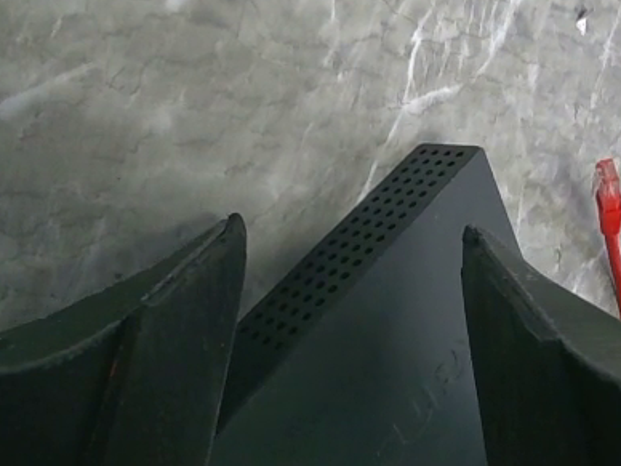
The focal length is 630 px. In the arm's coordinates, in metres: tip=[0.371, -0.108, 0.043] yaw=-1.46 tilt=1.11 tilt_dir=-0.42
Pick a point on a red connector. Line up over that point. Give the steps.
Red connector: pixel (608, 183)
Going straight down, the gripper lands at: (278, 226)
Offset right in the picture ≈ 0.184 m
Offset up in the picture ≈ 0.010 m
Picture right, in the arm's axes = (cos(yaw), sin(yaw)) = (cos(-1.46), sin(-1.46)) = (0.111, -0.994)
Picture up, in the arm's axes = (-sin(yaw), cos(yaw)) = (0.994, 0.111)
Move = offset right × picture right + offset up × picture up = 0.184 × (0.111, -0.994) + 0.010 × (0.994, 0.111) = (0.030, -0.182) m
Target = tip + move = (0.371, -0.108) + (0.030, -0.182) = (0.401, -0.290) m
Length of the move = √(0.030² + (-0.182)²) = 0.184 m
Lined up before the move (within 0.02 m)? 0.184 ≥ 0.02, so no
